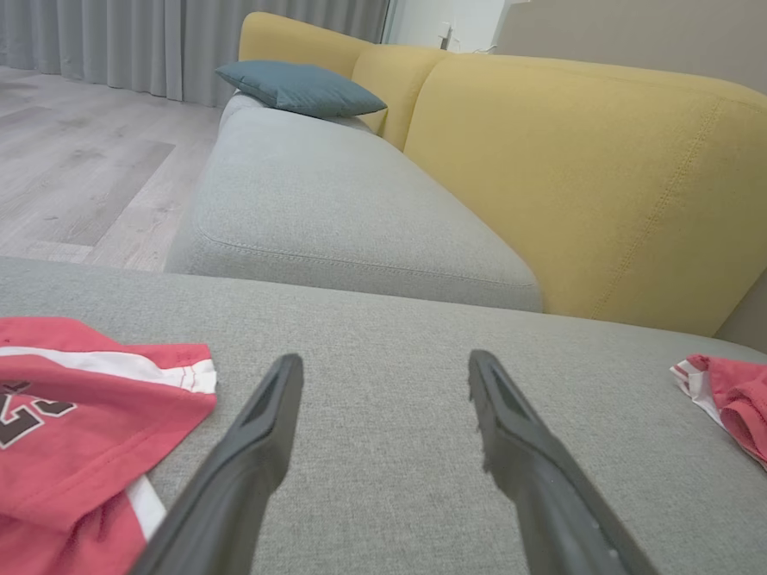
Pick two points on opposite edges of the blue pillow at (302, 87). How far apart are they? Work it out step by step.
Real size ≈ 66.1 cm
Opposite edges: (216, 69), (386, 106)
Size in pixels = √((386 - 216)² + (106 - 69)²) = 174 px
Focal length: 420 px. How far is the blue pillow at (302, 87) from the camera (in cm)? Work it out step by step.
Distance from the camera = focal length × real size / size in pixels = 420 × 66.1 / 174 = 159.6 cm
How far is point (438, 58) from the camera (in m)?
1.437
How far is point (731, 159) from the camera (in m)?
0.537
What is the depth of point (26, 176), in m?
1.311
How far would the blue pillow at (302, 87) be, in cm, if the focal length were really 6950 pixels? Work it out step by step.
Distance from the camera = focal length × real size / size in pixels = 6950 × 66.1 / 174 = 2640.2 cm
